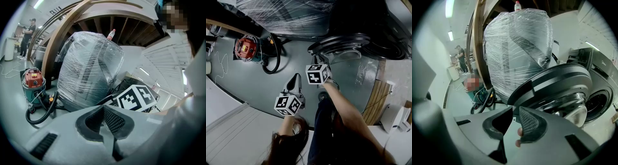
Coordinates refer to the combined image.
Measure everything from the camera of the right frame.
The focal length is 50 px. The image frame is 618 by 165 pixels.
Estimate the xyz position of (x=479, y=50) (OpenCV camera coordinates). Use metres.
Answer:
(-0.606, -0.538, 0.607)

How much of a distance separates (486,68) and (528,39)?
0.887 meters

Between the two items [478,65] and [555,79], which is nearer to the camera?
[555,79]

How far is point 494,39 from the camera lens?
29.2cm

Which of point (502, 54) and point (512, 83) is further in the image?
point (512, 83)

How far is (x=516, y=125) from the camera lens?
1.641 feet

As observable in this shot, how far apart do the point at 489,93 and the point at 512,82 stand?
1.185ft

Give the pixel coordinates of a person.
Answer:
(460, 58)

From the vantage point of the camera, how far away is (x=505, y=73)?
1.312ft

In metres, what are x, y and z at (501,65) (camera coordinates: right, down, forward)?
(-0.121, -0.148, 0.380)

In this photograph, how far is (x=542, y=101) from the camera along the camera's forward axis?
12.3 centimetres

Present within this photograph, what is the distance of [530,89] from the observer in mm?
133

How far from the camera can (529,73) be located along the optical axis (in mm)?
323

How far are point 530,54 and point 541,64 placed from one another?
9.6 centimetres

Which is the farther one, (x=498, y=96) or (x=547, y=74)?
(x=498, y=96)

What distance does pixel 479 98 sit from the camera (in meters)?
0.514

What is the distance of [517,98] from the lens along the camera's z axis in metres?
0.155

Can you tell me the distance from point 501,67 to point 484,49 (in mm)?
422
